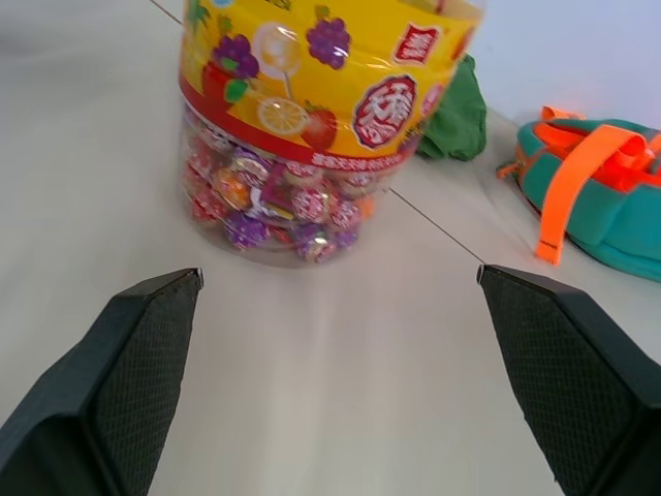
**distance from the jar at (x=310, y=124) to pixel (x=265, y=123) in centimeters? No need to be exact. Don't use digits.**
Two centimetres.

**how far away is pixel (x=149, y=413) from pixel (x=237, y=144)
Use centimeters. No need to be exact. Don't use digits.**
Fifteen centimetres.

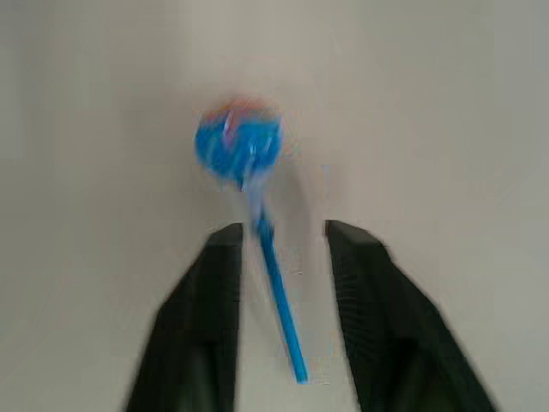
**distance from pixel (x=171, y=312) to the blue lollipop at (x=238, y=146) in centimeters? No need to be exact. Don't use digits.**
Six centimetres.

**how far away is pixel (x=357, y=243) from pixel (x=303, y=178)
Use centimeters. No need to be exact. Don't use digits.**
Five centimetres.

